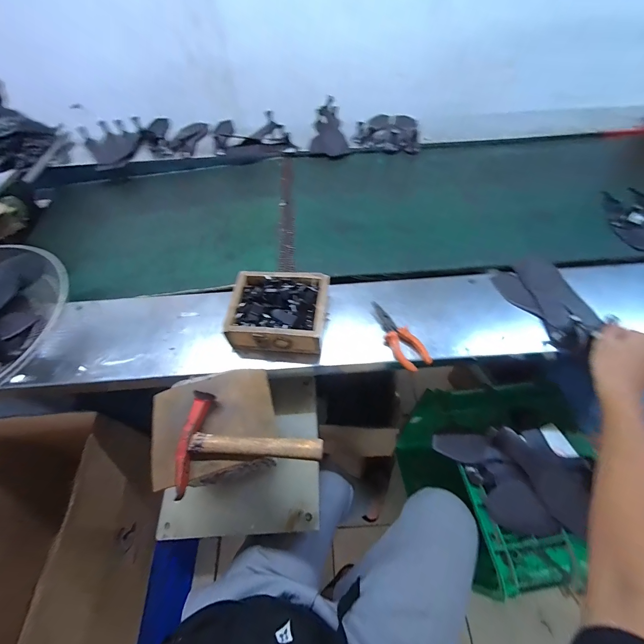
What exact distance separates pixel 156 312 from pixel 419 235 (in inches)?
26.82

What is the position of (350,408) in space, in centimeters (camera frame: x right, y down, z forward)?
(11.1, 34.1, 120.0)

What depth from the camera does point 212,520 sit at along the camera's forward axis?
1.769 feet

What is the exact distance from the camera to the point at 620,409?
366mm

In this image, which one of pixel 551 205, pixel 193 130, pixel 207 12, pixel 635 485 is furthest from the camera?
pixel 207 12

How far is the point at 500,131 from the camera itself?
1.065 metres

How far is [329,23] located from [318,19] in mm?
54

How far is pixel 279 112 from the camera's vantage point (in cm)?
176.7

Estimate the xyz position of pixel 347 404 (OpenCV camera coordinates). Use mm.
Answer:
(100, 324, 1193)

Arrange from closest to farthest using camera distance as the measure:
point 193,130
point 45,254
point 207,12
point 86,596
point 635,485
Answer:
point 635,485
point 86,596
point 45,254
point 193,130
point 207,12

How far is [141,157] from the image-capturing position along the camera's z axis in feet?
3.299

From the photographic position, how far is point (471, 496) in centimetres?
62.4

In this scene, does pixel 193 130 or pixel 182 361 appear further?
pixel 193 130

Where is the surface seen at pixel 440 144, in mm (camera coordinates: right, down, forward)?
(404, -603, 1034)

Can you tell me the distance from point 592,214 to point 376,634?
107.3 centimetres

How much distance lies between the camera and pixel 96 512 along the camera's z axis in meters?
0.621

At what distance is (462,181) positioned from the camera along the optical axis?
97.4 cm

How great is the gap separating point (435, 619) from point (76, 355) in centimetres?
80.5

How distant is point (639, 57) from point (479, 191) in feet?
5.131

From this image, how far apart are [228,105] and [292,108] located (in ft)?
1.166

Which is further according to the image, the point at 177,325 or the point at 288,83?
the point at 288,83

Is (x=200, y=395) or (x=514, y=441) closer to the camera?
(x=200, y=395)

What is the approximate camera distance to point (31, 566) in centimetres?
68.1
